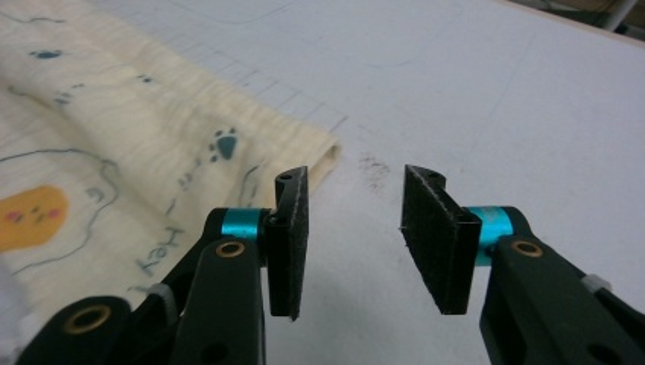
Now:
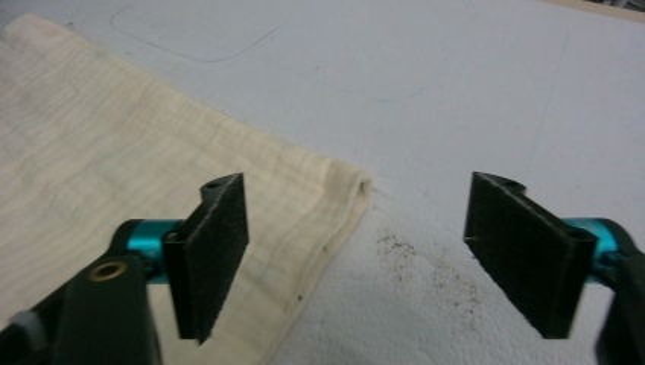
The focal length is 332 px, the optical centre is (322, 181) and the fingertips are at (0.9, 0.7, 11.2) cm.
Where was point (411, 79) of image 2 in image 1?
[400, 53]
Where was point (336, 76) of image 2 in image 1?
[338, 44]
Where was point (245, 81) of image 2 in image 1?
[259, 40]
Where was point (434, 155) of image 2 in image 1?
[412, 109]
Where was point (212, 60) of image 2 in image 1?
[230, 22]
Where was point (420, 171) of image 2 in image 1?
[399, 118]
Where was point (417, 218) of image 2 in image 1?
[393, 148]
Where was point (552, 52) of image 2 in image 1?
[520, 47]
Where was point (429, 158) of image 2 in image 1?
[408, 110]
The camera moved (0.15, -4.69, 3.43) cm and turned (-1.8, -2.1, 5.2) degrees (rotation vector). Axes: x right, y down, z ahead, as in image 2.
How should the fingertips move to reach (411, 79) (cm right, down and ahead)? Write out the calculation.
Match in image 1: (400, 53)
Lens distortion: small
Corrected for the turn = (400, 53) rotated by (1.8, 2.1, -5.2) degrees = (401, 32)
Shift in y = 32 − 79 = -47 px
Pixels from centre = 32 − 181 = -149 px
Depth = (focal length × move down − pixels from centre × move ahead) / shift = (332 × (-4.69) − (-149) × 3.43) / (-47) = (-1557.08 − (-511.07)) / (-47) = -1046.01 / (-47) = 22.3 cm
Right of the camera = (x − centre x) × depth / focal length = (411 − 322) × 22.3 / 332 = 6.0 cm
Down from the camera = (y − centre y) × depth / focal length = (79 − 181) × 22.3 / 332 = -6.9 cm
Offset = (right, down, depth) − fingertips = (6.0, -6.9, 22.3) − (0.9, 0.7, 11.2) = (5.1, -7.6, 11.1) cm
Between the fingers? no
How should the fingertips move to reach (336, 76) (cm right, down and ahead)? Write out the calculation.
Match in image 1: (338, 44)
Lens distortion: small
Corrected for the turn = (338, 44) rotated by (1.8, 2.1, -5.2) degrees = (337, 30)
Shift in y = 30 − 76 = -46 px
Pixels from centre = 30 − 181 = -151 px
Depth = (focal length × move down − pixels from centre × move ahead) / shift = (332 × (-4.69) − (-151) × 3.43) / (-46) = (-1557.08 − (-517.93)) / (-46) = -1039.15 / (-46) = 22.6 cm
Right of the camera = (x − centre x) × depth / focal length = (336 − 322) × 22.6 / 332 = 1.0 cm
Down from the camera = (y − centre y) × depth / focal length = (76 − 181) × 22.6 / 332 = -7.1 cm
Offset = (right, down, depth) − fingertips = (1.0, -7.1, 22.6) − (0.9, 0.7, 11.2) = (0.1, -7.8, 11.4) cm
Between the fingers? no
